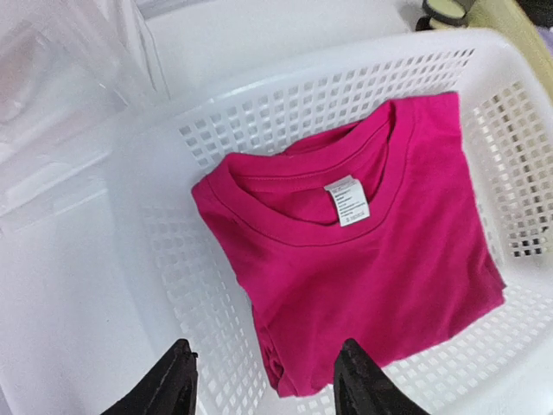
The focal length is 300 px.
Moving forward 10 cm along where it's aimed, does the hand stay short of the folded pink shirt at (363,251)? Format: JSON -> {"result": true}
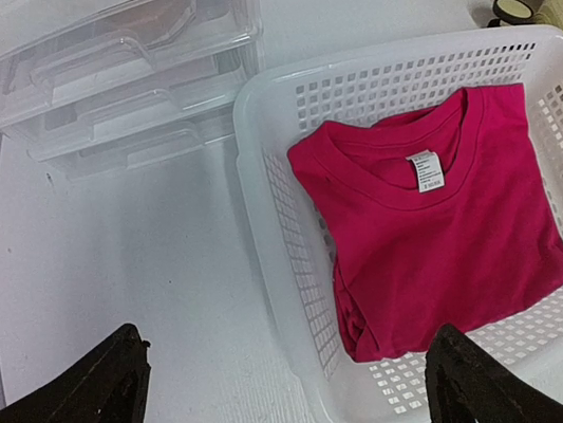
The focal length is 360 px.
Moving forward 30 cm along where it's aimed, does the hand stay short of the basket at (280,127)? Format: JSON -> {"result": false}
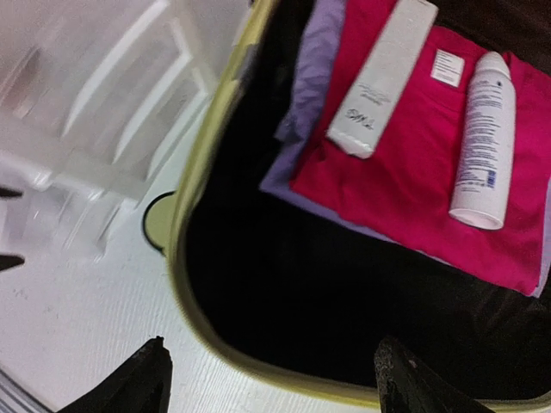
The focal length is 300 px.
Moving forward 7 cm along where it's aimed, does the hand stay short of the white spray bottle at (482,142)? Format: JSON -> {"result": true}
